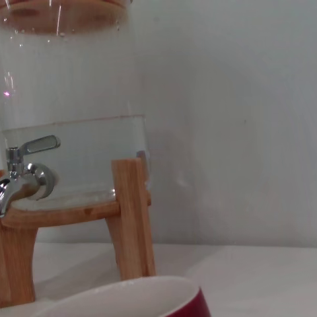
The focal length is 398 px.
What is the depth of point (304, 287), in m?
0.382
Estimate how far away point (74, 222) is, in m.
0.360
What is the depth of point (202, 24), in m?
0.505
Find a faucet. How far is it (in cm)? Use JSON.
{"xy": [18, 174], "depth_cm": 34.6}
